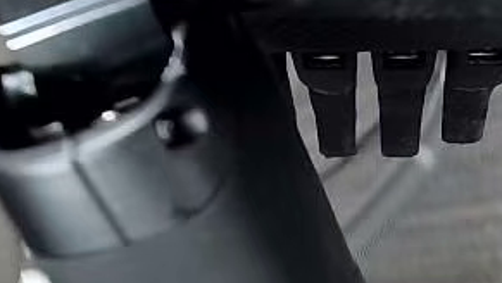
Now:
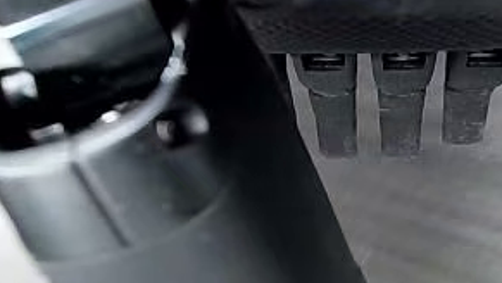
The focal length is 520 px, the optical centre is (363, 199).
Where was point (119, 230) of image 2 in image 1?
on the gripper
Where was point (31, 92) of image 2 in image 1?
on the gripper
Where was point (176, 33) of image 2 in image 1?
on the gripper
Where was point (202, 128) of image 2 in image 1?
on the gripper
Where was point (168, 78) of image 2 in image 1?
on the gripper
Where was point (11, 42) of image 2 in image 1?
on the gripper
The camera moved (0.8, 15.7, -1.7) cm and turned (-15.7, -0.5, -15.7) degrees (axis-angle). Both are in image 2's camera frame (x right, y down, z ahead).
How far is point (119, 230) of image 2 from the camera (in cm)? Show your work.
Match in image 1: it moves with the camera, so can't triangulate
Depth by eye ≈ 5.1 cm
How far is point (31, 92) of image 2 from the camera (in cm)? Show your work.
Match in image 1: it moves with the camera, so can't triangulate
Depth by eye ≈ 5.3 cm
